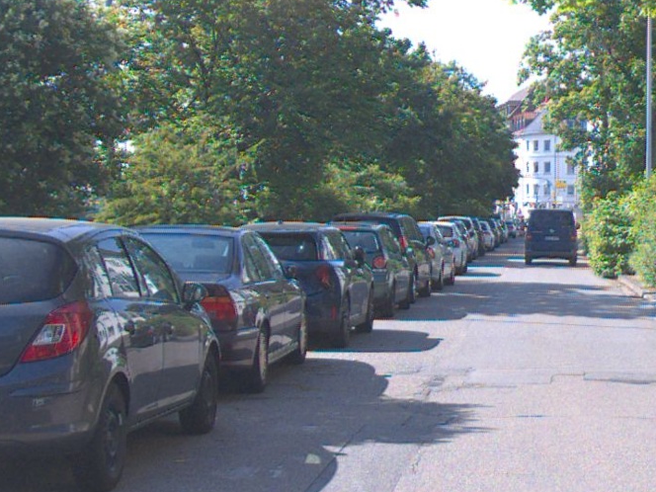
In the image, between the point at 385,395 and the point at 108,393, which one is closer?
the point at 108,393

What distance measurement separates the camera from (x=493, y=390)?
14.7m

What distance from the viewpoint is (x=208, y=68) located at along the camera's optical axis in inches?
1470

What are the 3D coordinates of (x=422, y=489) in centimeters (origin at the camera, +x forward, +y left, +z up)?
(928, -54, -134)

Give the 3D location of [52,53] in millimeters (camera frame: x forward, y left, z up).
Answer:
(13799, 2262, 1532)

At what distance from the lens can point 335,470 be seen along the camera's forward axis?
10.1m

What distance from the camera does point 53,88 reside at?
13.7m

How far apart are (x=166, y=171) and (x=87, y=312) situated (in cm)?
1812

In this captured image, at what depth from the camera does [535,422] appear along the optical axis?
12398 millimetres

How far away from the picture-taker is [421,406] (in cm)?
1362

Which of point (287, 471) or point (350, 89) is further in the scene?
point (350, 89)

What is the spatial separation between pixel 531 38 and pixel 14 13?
195 feet

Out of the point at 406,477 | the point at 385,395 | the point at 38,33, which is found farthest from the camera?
the point at 385,395

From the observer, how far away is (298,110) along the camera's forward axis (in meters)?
28.7

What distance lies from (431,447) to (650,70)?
34330mm

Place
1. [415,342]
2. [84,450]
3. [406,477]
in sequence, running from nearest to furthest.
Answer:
[84,450], [406,477], [415,342]

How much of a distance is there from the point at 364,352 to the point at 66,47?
257 inches

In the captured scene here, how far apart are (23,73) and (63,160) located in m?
0.86

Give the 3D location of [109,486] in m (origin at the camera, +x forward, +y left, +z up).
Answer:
(9.02, 1.17, -1.25)

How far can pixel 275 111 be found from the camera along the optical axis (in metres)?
32.9

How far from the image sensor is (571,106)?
2683 inches

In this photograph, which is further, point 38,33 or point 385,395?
point 385,395

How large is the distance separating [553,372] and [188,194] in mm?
11825
